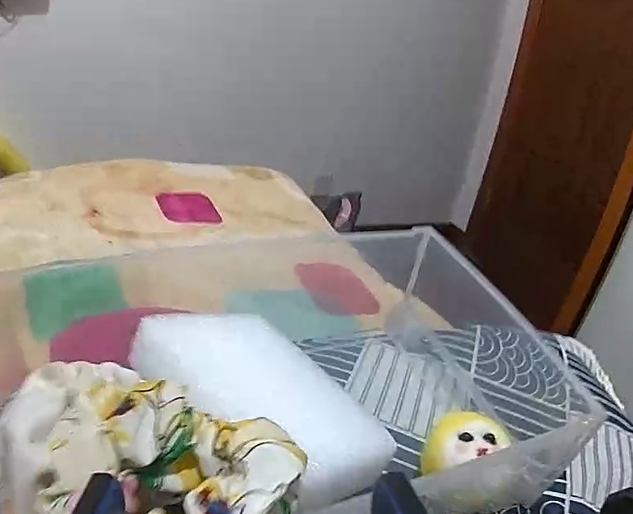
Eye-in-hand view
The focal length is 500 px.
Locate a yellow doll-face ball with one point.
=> (465, 446)
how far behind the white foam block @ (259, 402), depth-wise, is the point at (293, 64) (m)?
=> 1.411
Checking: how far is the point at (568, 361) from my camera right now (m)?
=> 0.339
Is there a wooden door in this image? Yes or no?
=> Yes
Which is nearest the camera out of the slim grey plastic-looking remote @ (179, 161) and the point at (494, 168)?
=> Not visible
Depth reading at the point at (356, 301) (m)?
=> 0.311
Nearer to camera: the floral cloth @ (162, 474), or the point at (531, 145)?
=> floral cloth @ (162, 474)
